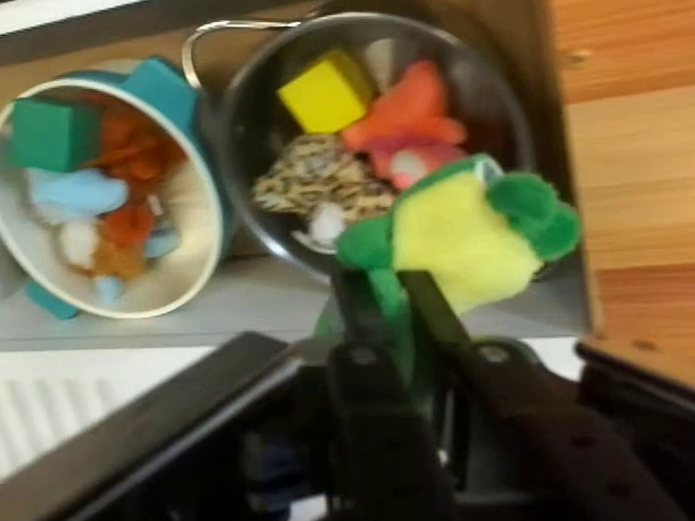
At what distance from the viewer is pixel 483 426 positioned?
12.1cm

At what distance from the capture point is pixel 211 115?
0.336m

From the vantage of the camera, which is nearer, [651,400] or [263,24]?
[651,400]

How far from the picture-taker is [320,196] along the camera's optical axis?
338 mm

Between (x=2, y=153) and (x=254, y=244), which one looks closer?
(x=2, y=153)

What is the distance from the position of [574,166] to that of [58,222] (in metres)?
0.260

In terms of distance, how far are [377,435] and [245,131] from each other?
0.254 m

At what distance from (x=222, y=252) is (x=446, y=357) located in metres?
0.243

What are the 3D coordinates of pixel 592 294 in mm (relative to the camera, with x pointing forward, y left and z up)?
(285, -86, -12)

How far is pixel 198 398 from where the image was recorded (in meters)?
0.115

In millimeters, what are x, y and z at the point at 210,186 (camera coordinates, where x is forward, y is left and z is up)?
(341, 62, 33)

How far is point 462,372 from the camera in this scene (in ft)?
0.420

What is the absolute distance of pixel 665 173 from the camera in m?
0.262

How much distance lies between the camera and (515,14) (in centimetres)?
33.4

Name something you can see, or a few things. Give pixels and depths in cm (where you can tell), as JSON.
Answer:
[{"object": "round shiny metal pot", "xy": [486, 100], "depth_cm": 32.0}, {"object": "green-and-yellow plush toy", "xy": [466, 235]}]

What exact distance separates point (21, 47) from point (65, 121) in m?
0.107

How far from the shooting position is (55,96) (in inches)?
13.77
